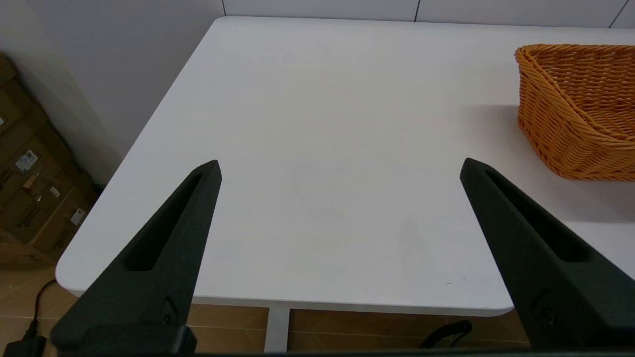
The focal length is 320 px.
1. Please give distance of pixel 36,289 from pixel 72,31.
(a) 34.0 in
(b) 18.0 in
a
2. Please give distance of pixel 611,24 from pixel 85,159.
(a) 120.5 in
(b) 58.0 in
b
3. Please give distance of pixel 64,231 from pixel 332,241.
(a) 21.4 in
(b) 14.6 in
(c) 31.4 in
(d) 46.0 in
d
4. Out of pixel 64,231 and pixel 611,24, which one is the farther away?
(a) pixel 611,24
(b) pixel 64,231
b
5. What's the camera's distance to pixel 332,241?
(a) 7.5 in
(b) 20.1 in
(c) 12.3 in
(d) 32.8 in
c
6. At what distance from the camera does pixel 85,159 appear?
(a) 10.8 in
(b) 82.0 in
(c) 41.7 in
(d) 21.2 in
c
7. Compare the depth of pixel 72,31 and pixel 334,179; which is closer to the camera?
(a) pixel 334,179
(b) pixel 72,31
a
8. Tell me how far into the scene pixel 36,289 sits, measured from the camera.
(a) 22.8 in
(b) 41.1 in
(c) 12.6 in
b
